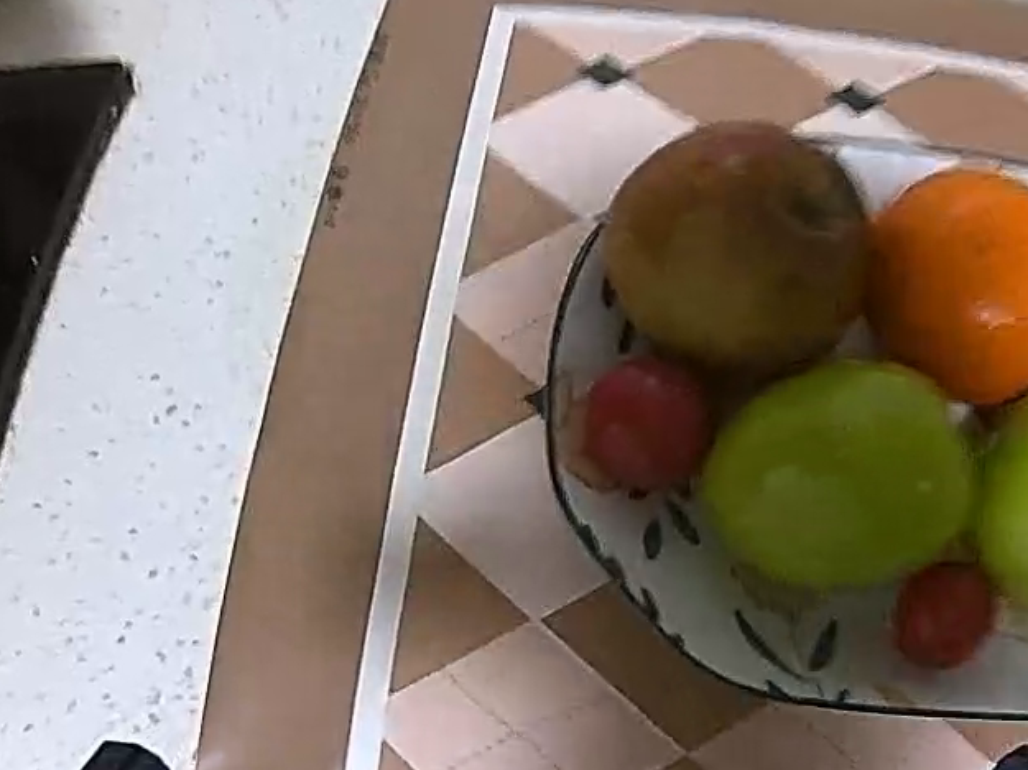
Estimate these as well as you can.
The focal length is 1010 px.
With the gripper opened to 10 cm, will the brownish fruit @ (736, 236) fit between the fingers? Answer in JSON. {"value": true}
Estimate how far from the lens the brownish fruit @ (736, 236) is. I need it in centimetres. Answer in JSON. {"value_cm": 21.5}
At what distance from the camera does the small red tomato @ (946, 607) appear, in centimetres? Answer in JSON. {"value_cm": 21.8}
